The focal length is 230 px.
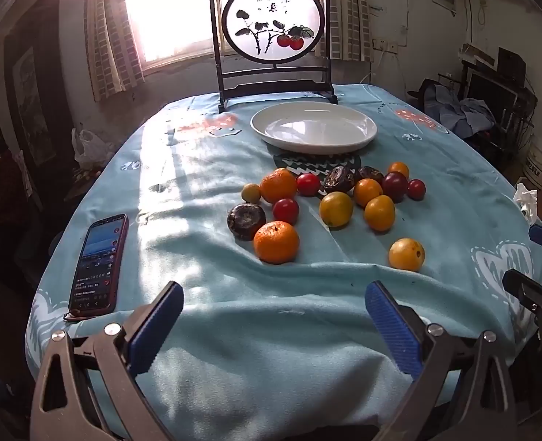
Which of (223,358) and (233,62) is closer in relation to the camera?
(223,358)

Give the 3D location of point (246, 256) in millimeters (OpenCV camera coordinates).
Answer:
(-24, 36, 221)

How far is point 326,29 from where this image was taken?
1.596ft

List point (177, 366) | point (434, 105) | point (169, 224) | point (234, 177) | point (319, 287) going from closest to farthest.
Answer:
1. point (177, 366)
2. point (319, 287)
3. point (169, 224)
4. point (234, 177)
5. point (434, 105)

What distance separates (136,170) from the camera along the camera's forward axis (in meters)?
0.375

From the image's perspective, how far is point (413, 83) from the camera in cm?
111.1

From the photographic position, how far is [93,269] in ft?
0.708

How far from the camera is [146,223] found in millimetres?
279

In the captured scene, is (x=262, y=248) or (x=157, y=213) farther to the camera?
(x=157, y=213)

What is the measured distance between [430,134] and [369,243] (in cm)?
42.3

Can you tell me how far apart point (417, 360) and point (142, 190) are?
1.316ft

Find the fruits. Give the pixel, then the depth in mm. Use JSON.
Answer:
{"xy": [331, 202], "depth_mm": 240}

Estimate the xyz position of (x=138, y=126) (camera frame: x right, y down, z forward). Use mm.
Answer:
(-852, -602, 1170)

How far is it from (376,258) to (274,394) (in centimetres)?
16.7

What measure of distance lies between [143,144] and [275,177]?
378 mm

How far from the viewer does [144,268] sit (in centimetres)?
22.8

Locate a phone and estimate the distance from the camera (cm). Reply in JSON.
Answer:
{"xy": [99, 264], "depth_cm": 22.2}

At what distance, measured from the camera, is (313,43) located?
0.509 m

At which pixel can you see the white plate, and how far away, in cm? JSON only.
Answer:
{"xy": [313, 127], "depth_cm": 45.1}

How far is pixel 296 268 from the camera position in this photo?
0.208 metres
